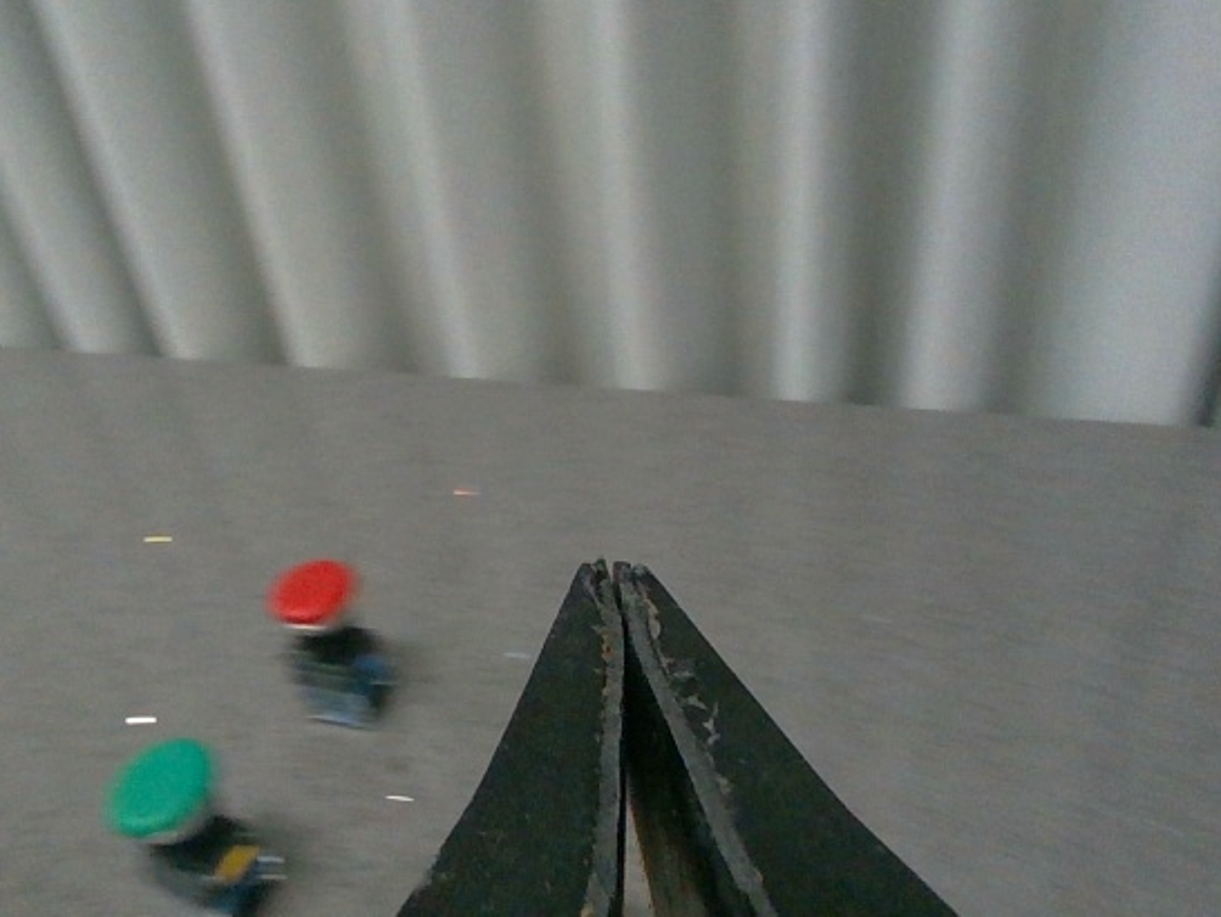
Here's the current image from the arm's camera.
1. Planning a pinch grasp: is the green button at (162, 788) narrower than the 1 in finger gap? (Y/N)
N.
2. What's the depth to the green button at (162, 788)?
Roughly 12.6 in.
